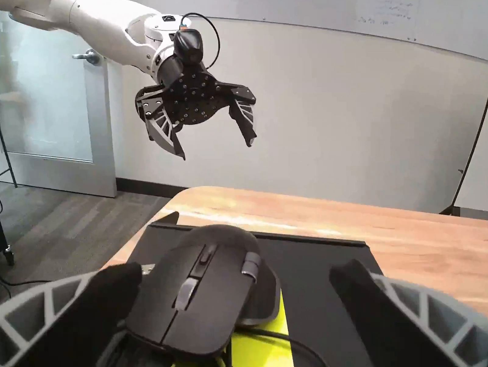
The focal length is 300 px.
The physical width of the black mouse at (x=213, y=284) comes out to 8cm.
